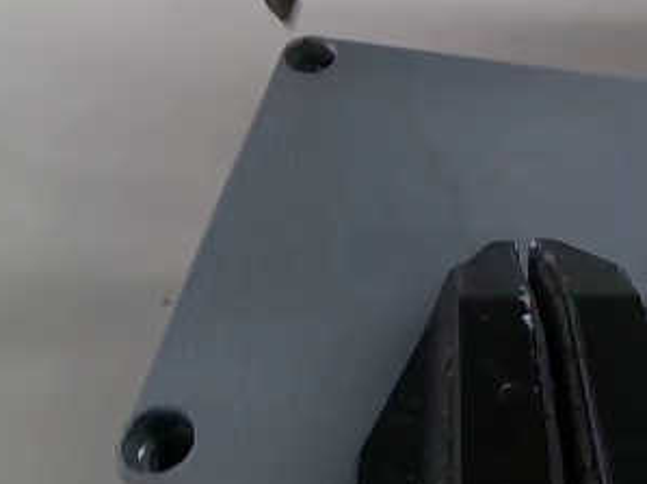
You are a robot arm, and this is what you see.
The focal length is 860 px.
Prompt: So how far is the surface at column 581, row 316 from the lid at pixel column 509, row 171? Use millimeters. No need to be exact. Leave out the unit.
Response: 38

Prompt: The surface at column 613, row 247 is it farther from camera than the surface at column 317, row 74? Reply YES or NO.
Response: NO

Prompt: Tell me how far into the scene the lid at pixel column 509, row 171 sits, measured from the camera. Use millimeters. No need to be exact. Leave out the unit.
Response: 113

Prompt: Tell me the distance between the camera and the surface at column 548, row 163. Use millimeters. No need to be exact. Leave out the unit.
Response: 113

